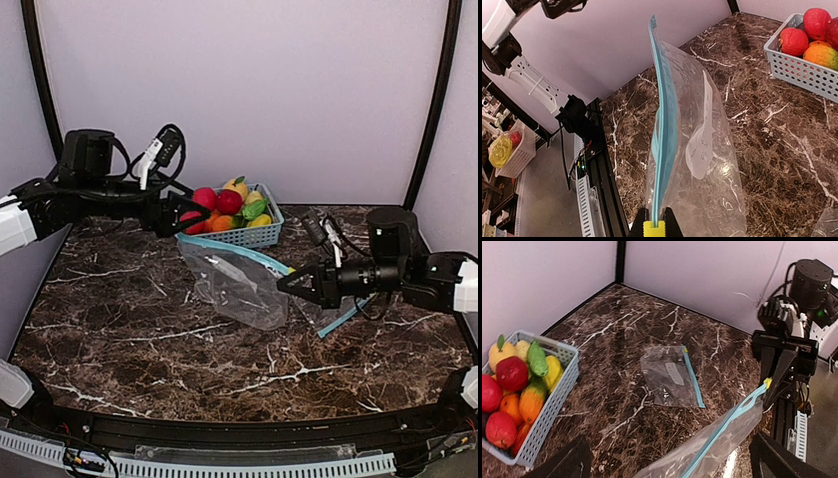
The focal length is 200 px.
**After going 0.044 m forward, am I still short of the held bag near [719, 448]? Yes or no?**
Yes

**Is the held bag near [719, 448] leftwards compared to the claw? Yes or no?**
No

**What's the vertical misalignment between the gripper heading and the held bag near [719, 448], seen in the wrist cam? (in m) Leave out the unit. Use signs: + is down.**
0.084

